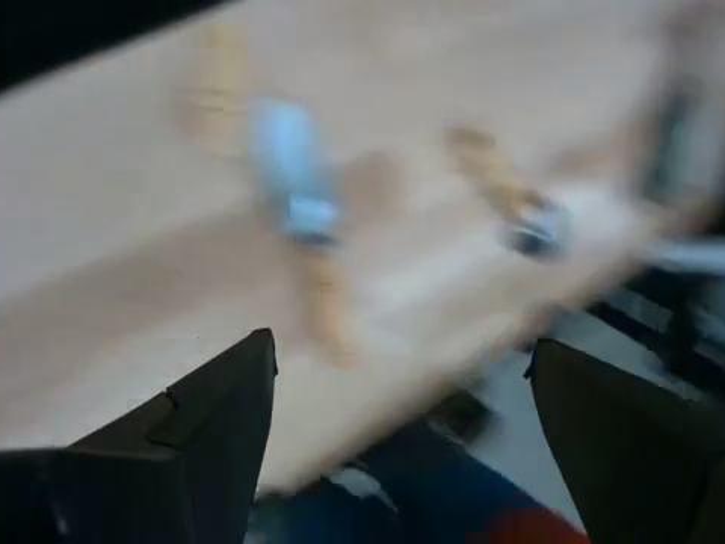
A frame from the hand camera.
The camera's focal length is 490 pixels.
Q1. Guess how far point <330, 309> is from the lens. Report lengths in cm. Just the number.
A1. 30.2

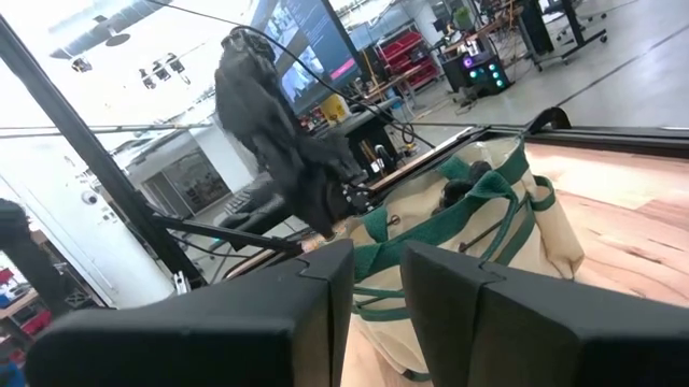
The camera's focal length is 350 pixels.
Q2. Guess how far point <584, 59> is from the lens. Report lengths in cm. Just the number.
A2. 387.4

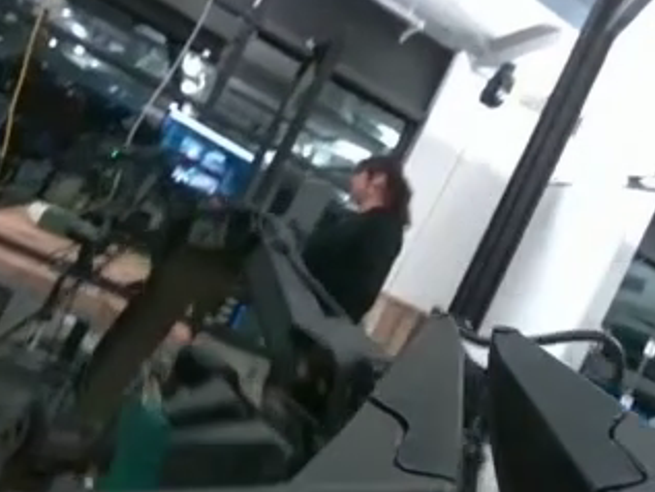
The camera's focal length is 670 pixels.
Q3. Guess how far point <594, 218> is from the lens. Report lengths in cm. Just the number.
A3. 389.4

